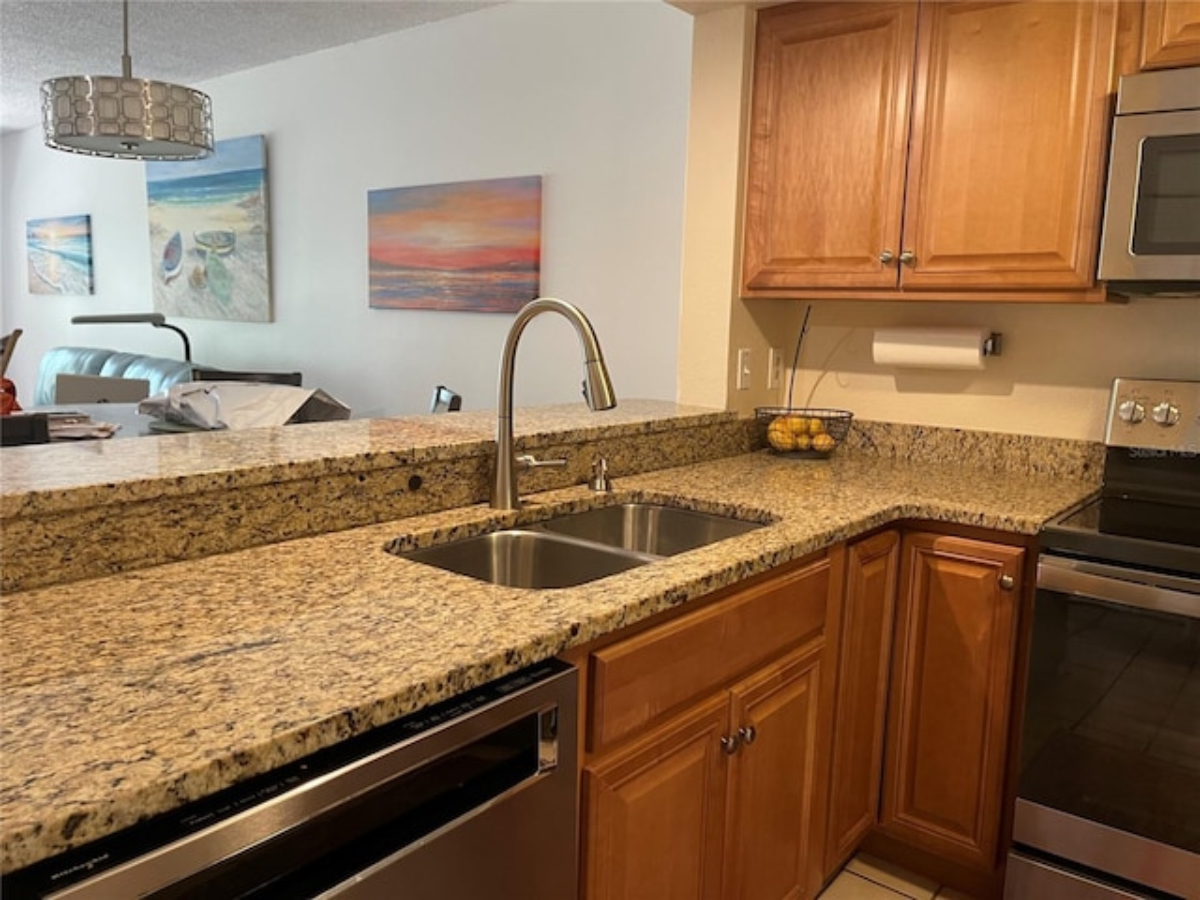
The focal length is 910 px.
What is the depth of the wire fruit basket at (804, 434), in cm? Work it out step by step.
Edges: (756, 429), (849, 432)
True size ~ 26.3 cm
Size in pixels = sqrt((849 - 756)**2 + (432 - 429)**2) = 93 px
Distance from the camera = focal length * true size / size in pixels = 910 * 26.3 / 93 = 257.3 cm
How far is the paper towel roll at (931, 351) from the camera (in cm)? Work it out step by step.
Edges: (871, 348), (986, 348)
True size ~ 30.9 cm
Size in pixels = 986 - 871 = 115 px
Distance from the camera = focal length * true size / size in pixels = 910 * 30.9 / 115 = 244.5 cm
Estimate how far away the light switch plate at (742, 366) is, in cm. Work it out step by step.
Edges: (743, 348), (743, 390)
True size ~ 12.2 cm
Size in pixels = 390 - 348 = 42 px
Distance from the camera = focal length * true size / size in pixels = 910 * 12.2 / 42 = 264.3 cm
